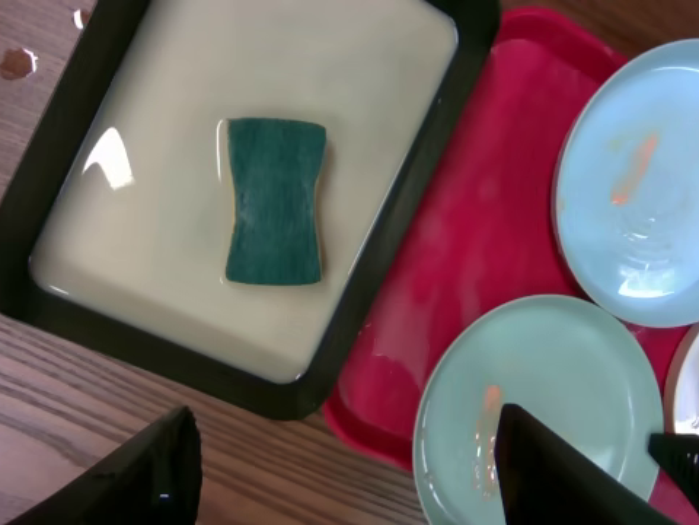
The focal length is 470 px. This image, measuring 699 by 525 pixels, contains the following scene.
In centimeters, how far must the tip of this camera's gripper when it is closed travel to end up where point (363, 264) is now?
19.8

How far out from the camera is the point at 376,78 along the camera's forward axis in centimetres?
28.8

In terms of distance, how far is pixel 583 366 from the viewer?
0.33 m

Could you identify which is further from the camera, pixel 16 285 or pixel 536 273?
pixel 536 273

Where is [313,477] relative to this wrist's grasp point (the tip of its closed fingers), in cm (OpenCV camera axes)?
(-2.2, 10.4, 20.8)

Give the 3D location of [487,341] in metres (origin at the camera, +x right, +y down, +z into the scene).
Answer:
(0.090, 0.052, 0.309)

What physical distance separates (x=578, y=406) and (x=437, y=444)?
10.8cm

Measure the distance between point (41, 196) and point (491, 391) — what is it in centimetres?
28.9

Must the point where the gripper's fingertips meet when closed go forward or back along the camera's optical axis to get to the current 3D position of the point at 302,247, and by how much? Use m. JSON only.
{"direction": "forward", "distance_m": 0.164}

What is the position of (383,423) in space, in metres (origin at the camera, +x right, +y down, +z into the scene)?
(0.022, 0.104, 0.306)

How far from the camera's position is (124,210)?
0.872 ft

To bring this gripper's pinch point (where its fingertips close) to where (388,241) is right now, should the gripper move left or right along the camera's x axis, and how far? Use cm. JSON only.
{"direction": "right", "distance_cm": 2.4}

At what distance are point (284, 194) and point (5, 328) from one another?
17.4 cm

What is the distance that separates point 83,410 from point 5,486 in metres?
0.06

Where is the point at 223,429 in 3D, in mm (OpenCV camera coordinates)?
(-77, 102, 289)

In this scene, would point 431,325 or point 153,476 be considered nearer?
point 153,476

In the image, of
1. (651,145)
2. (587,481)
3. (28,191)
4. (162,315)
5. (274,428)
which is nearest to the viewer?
(587,481)

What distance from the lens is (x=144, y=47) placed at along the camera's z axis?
261mm

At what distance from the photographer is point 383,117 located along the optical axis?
0.29 metres

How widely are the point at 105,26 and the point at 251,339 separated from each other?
0.597 ft

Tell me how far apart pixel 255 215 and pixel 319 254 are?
0.04 meters

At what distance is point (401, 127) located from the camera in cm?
29.3

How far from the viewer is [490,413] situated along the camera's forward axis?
12.28 inches

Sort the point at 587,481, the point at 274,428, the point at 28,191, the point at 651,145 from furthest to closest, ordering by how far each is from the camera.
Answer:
the point at 651,145
the point at 274,428
the point at 28,191
the point at 587,481

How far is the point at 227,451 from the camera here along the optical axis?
0.29 metres

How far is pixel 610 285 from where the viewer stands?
327 mm

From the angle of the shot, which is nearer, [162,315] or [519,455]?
[519,455]
